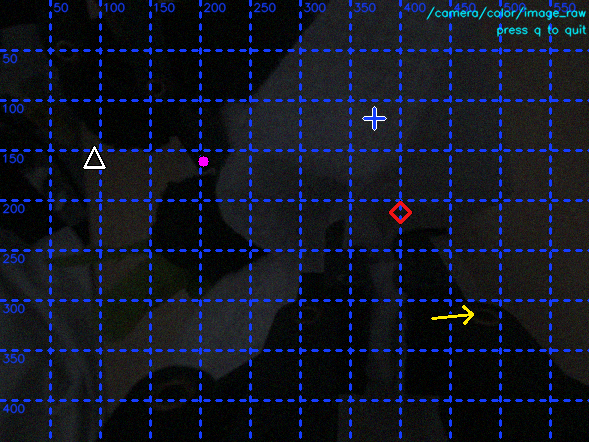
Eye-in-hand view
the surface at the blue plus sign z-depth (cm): 8
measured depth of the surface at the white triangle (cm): 30
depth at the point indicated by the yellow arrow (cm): 7
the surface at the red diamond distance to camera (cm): 9
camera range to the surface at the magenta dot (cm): 13
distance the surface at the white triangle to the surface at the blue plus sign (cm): 28
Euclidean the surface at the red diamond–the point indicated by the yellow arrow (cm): 3
